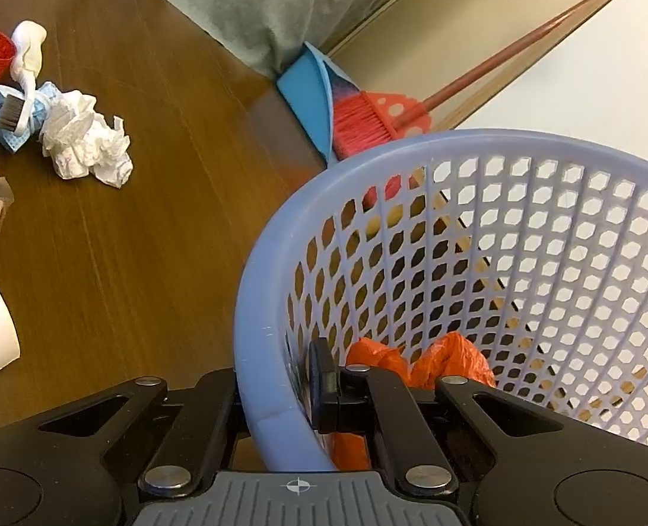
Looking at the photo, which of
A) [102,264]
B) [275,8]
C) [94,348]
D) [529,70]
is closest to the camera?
[94,348]

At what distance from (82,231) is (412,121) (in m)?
0.648

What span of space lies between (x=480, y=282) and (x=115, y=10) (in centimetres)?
48.9

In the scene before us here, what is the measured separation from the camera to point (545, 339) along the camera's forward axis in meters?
0.242

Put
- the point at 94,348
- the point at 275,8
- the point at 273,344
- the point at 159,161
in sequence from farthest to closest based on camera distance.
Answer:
1. the point at 275,8
2. the point at 159,161
3. the point at 94,348
4. the point at 273,344

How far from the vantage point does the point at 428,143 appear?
18.2 centimetres

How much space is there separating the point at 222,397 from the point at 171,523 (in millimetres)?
37

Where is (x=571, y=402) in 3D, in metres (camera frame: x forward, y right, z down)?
(0.240, 0.159, 0.089)

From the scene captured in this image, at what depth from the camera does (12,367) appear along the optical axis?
139 millimetres

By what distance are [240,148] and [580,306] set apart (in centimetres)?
36.3

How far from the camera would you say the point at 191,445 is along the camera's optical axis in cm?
6.3

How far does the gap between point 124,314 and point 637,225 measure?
0.901ft

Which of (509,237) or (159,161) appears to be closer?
(509,237)

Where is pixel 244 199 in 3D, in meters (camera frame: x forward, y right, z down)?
(0.393, -0.072, -0.057)

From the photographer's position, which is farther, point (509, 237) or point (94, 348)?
point (509, 237)

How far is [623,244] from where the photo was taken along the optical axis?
0.645 ft

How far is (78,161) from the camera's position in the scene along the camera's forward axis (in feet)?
0.718

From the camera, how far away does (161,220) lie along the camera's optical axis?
0.909ft

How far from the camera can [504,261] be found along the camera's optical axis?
9.59 inches

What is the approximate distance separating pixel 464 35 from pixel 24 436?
98.9 cm

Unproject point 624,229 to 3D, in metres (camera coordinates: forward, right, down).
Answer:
(0.193, 0.159, -0.016)

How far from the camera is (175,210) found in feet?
0.972
